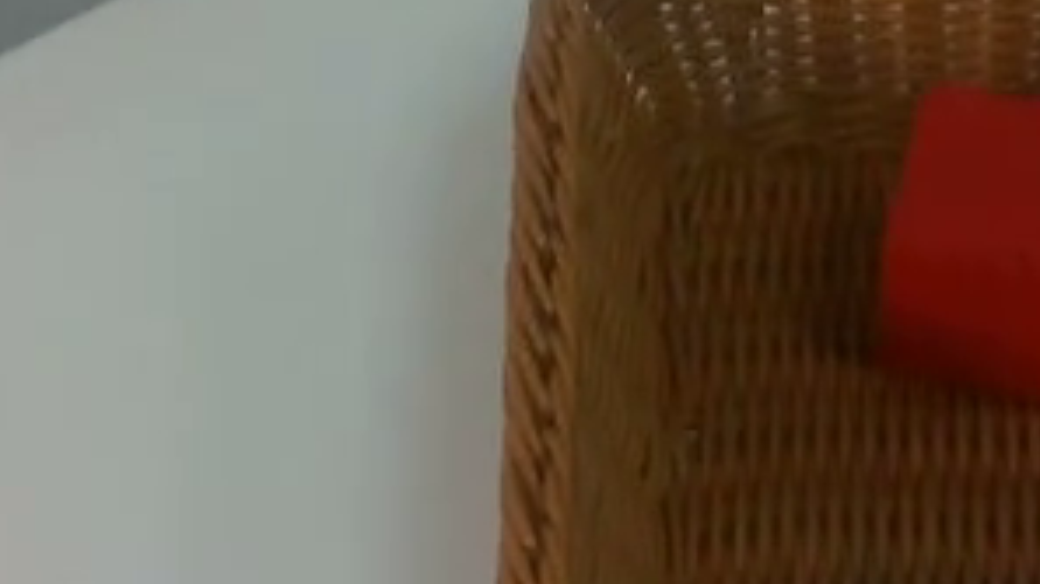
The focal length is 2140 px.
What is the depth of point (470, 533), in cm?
49.4
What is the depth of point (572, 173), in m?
0.470
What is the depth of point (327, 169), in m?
0.557
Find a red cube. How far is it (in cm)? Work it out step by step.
Location: (1003, 229)
Endpoints: (974, 385), (1028, 100)
Size in pixels = sqrt((1028 - 974)**2 + (385 - 100)**2) = 290 px
Actual size ~ 6.5 cm
Depth = focal length * actual size / size in pixels = 2140 * 6.5 / 290 = 48.0 cm
